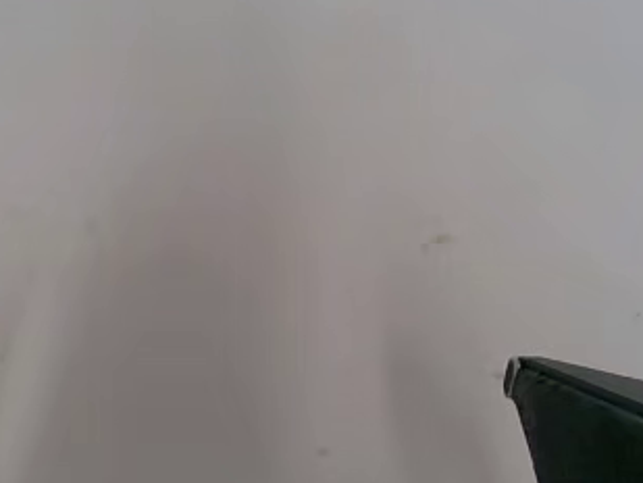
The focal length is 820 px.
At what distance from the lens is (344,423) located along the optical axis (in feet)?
0.499

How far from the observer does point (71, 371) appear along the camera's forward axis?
0.155 metres

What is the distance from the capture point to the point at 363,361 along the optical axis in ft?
0.540

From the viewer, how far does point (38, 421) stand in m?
0.145

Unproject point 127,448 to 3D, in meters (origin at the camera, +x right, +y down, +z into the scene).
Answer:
(-0.035, 0.037, 0.143)

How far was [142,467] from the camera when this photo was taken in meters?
0.141

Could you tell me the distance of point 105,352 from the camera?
0.160 m

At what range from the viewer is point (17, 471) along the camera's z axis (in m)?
0.136

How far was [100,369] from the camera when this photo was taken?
15.7 cm

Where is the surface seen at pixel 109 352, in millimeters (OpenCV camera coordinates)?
(-43, 22, 160)

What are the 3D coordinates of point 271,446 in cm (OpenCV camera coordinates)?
(-0.9, 3.7, 14.7)

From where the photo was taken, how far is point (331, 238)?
19.3 cm

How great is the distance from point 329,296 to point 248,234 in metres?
0.026

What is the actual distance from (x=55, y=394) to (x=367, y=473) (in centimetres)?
6.1

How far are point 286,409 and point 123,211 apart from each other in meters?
0.069

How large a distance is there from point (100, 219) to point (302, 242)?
48 millimetres
